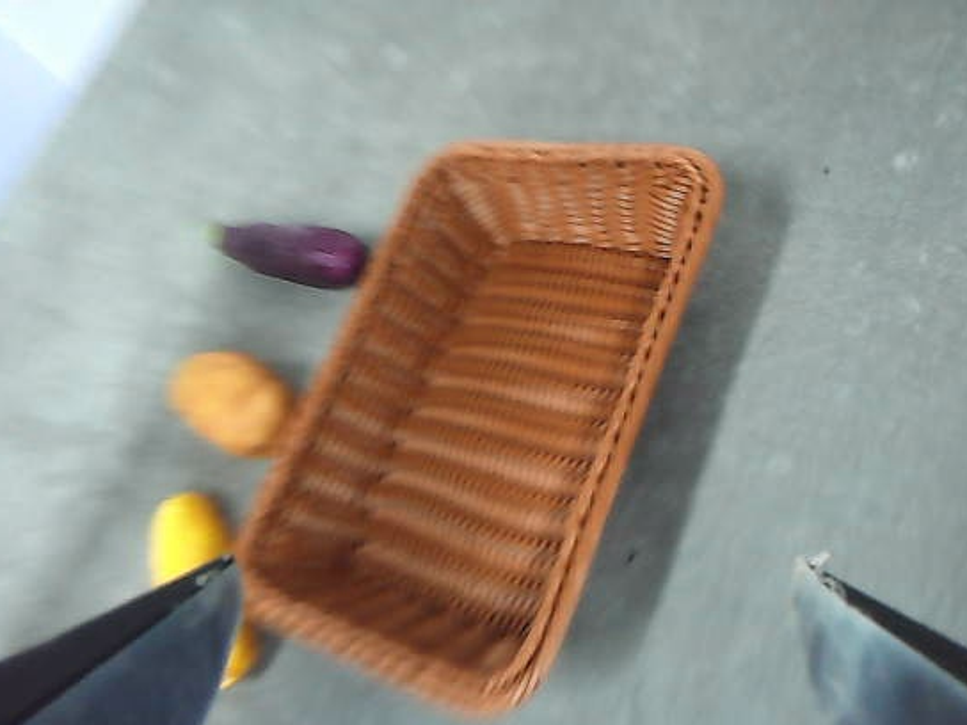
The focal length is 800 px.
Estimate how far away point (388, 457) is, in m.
0.48
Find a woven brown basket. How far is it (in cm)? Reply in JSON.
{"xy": [420, 537], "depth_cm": 44.8}
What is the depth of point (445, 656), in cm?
35.6
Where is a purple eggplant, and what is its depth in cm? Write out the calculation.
Location: (313, 256)
Endpoints: (285, 278), (294, 226)
Span in the image = √((294 - 285)² + (278 - 226)²) = 53 px
True span ≈ 3.6 cm
Depth = focal length × true span / span in the image = 800 × 3.6 / 53 = 54.3 cm
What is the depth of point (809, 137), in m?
0.46
